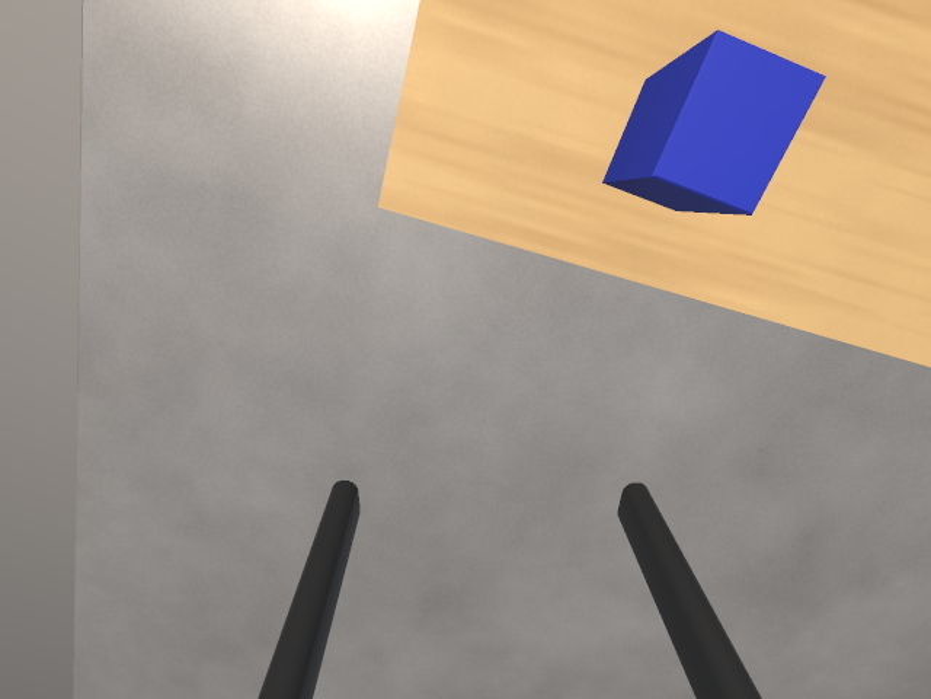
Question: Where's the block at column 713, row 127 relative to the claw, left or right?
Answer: My answer: right.

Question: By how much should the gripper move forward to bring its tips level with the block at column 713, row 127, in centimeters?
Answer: 0.9 cm ahead.

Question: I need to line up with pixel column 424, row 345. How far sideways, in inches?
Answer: About 0.7 in to the left, I think.

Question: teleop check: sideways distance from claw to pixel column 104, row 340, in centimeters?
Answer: Roughly 11.6 cm to the left.

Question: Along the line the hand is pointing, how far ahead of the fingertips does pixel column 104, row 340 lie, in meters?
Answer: Around 0.042 m forward.

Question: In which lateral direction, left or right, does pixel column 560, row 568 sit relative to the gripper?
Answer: Confirmed: right.

